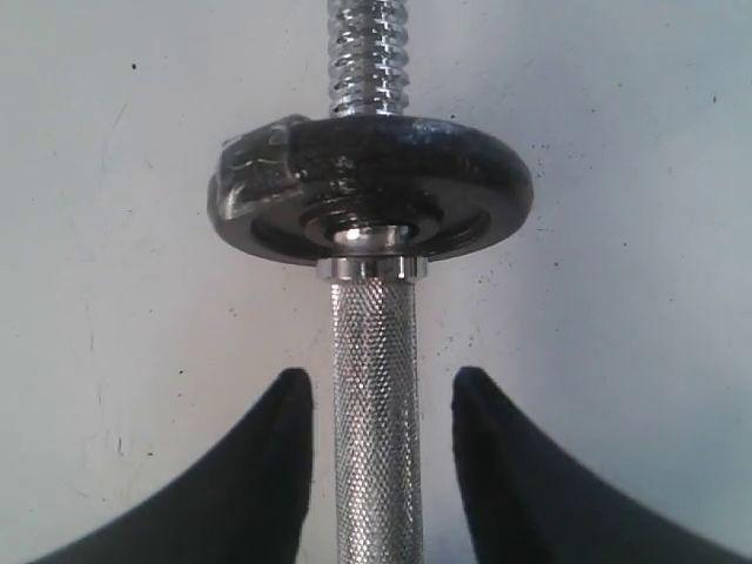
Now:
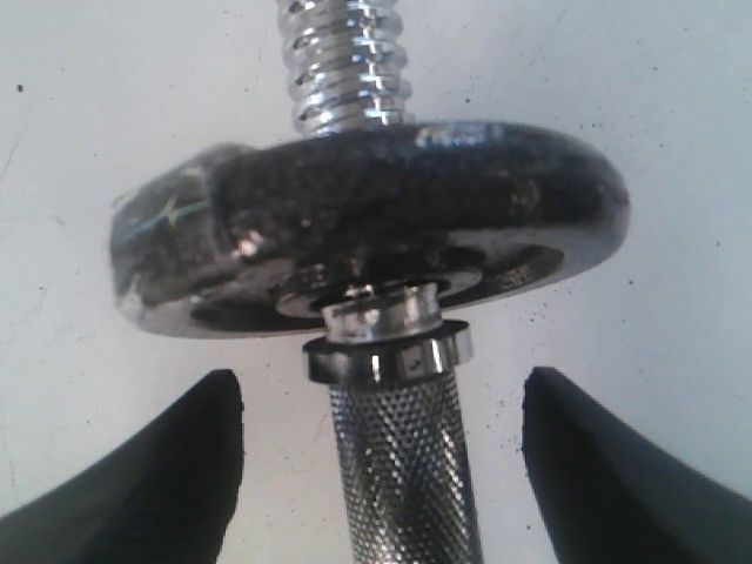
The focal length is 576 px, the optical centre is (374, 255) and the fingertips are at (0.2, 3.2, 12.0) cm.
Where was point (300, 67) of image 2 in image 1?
[338, 78]
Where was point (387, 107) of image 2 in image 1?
[391, 109]
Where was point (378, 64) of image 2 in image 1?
[389, 82]
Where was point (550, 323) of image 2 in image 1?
[493, 286]
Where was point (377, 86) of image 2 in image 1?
[387, 95]
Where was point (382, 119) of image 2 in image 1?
[386, 115]
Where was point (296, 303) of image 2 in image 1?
[318, 227]
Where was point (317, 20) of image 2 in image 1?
[354, 49]
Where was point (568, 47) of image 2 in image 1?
[531, 87]
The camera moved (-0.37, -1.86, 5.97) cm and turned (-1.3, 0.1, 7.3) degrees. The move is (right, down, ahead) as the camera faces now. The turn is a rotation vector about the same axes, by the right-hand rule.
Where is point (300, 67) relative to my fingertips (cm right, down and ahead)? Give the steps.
In image 1: (338, 78)
Lens distortion: small, but the point shifts too little to triangulate reliably
Depth by eye: about 10.3 cm
Right of the camera = (x - centre x) * depth / focal length = (300 - 374) * 10.3 / 576 = -1.3 cm
Down from the camera = (y - centre y) * depth / focal length = (67 - 255) * 10.3 / 576 = -3.4 cm
From the fingertips = (right, down, depth) - fingertips = (-1.3, -3.4, 10.3) - (0.2, 3.2, 12.0) = (-1.5, -6.6, -1.7) cm
Between the fingers? no
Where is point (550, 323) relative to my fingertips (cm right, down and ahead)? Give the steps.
In image 1: (493, 286)
Lens distortion: small
Corrected for the turn = (493, 286) rotated by (1.3, -0.1, -7.3) degrees = (494, 258)
Disparity in y = 258 - 323 = -65 px
Pixels from centre = 258 - 255 = 3 px
Depth = (focal length * move down - pixels from centre * move ahead) / disparity = (576 * (-1.86) - 3 * 5.97) / (-65) = (-1071.36 - 17.91) / (-65) = -1089.27 / (-65) = 16.8 cm
Right of the camera = (x - centre x) * depth / focal length = (550 - 374) * 16.8 / 576 = 5.1 cm
Down from the camera = (y - centre y) * depth / focal length = (323 - 255) * 16.8 / 576 = 2.0 cm
From the fingertips = (right, down, depth) - fingertips = (5.1, 2.0, 16.8) - (0.2, 3.2, 12.0) = (4.9, -1.2, 4.8) cm
Between the fingers? no
